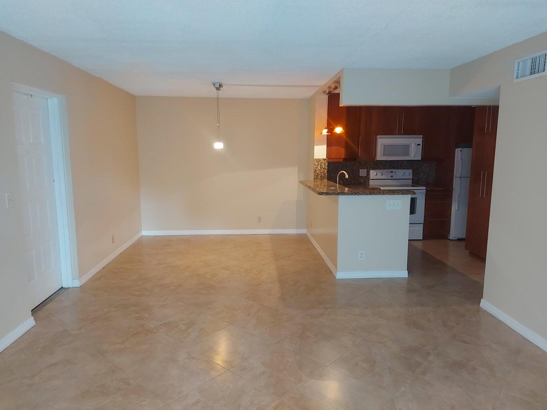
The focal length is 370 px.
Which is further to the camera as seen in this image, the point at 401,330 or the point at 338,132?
the point at 338,132

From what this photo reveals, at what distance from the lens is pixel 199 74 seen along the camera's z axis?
4402 millimetres

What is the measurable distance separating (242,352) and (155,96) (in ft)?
16.0

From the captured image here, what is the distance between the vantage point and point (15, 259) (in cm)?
302

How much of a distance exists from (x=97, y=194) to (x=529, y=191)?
463cm

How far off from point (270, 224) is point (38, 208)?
12.9 ft

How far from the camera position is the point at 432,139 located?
620cm

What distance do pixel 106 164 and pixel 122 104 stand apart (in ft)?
3.93

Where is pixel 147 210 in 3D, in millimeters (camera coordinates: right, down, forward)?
(-2258, 90, 6582)

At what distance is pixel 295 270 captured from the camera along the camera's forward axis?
187 inches

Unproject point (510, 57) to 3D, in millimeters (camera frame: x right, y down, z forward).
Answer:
(2048, -1275, 3178)

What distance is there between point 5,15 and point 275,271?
11.8 feet

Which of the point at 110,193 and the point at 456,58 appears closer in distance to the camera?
the point at 456,58

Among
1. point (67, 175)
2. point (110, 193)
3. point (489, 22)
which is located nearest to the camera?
point (489, 22)

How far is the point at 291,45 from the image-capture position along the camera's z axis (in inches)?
125

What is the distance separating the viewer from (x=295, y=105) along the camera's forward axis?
255 inches

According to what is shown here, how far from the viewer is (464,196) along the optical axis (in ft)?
20.4

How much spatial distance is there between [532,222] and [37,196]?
4446mm

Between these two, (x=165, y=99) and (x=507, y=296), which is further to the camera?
(x=165, y=99)

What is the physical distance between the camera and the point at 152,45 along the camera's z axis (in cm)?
317

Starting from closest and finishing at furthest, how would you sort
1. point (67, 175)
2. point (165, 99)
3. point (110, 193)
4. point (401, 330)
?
point (401, 330) < point (67, 175) < point (110, 193) < point (165, 99)

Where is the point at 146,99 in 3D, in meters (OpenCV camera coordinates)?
(-2.17, -1.81, 6.30)

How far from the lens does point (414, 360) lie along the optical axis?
270 cm
